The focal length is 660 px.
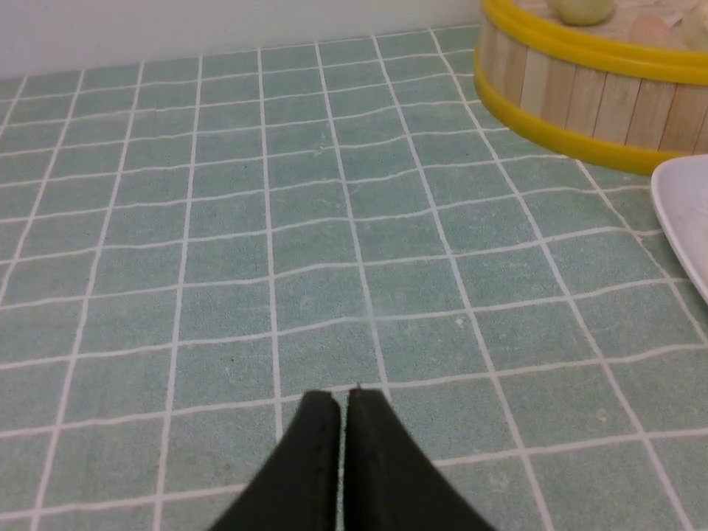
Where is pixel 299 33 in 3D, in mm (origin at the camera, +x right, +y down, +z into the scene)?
(-45, -192, 552)

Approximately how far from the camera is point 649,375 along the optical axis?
0.29 m

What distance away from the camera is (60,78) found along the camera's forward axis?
0.53 m

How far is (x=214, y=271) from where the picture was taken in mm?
347

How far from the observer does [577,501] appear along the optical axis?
245 mm

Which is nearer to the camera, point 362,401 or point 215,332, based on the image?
point 362,401

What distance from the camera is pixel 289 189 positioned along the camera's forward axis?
0.40 m

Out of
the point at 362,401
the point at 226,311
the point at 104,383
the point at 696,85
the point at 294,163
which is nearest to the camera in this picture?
the point at 362,401

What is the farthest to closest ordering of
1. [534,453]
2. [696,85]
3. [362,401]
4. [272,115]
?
1. [272,115]
2. [696,85]
3. [534,453]
4. [362,401]

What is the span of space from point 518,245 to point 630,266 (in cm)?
5.5

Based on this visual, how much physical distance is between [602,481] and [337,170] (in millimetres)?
237

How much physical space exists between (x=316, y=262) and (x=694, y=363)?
0.589 ft

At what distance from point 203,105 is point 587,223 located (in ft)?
0.92

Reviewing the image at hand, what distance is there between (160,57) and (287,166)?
202 millimetres

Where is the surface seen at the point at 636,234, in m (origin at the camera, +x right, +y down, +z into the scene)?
(0.147, -0.016, 0.354)

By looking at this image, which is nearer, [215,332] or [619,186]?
[215,332]

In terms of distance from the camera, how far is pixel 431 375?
0.29 m

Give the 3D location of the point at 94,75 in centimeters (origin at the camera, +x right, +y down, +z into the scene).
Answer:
(-20.6, -15.1, 52.6)

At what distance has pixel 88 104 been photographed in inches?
19.32

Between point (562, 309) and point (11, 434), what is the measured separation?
0.25 meters

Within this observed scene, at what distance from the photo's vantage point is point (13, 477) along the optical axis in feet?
0.85

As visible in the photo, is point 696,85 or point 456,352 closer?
point 456,352

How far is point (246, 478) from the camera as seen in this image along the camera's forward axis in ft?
0.84
